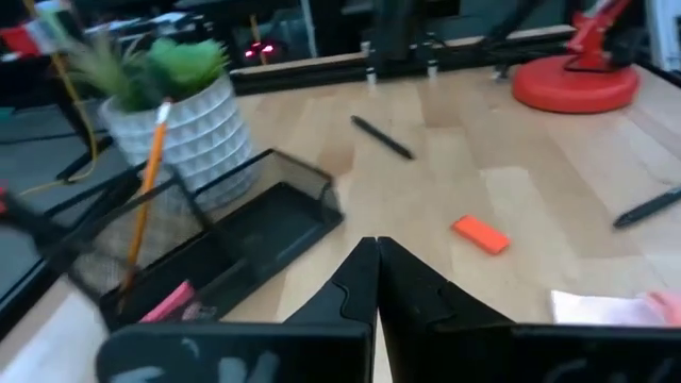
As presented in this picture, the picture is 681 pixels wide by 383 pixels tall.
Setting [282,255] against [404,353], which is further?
[282,255]

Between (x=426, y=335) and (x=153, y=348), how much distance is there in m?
0.047

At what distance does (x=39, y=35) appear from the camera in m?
1.781

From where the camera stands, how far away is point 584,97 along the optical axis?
0.418m

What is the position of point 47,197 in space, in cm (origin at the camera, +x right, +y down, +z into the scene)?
(-188.3, 1.3, 216.3)

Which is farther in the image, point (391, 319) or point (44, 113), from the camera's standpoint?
point (44, 113)

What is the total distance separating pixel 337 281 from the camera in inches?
2.95

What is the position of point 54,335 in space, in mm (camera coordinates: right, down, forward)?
(-243, 118, 286)

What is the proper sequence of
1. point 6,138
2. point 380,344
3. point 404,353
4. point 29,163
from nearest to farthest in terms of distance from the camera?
point 404,353 < point 380,344 < point 29,163 < point 6,138

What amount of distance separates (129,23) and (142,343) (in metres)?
2.418

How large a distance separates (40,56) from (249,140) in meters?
2.175

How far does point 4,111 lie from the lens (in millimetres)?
3499

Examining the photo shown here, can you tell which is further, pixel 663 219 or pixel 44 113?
pixel 44 113

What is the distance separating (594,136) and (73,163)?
10.011ft

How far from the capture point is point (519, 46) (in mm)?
599

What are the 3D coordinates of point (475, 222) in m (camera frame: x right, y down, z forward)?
(0.117, 0.025, 0.306)

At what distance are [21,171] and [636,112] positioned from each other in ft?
11.344

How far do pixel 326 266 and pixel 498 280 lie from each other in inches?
5.48

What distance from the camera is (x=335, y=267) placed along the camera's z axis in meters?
0.298

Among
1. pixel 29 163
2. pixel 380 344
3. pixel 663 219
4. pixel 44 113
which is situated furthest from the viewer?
pixel 44 113

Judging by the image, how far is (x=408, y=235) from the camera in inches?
12.39

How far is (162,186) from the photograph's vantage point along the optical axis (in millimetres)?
258

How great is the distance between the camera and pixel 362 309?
63 millimetres
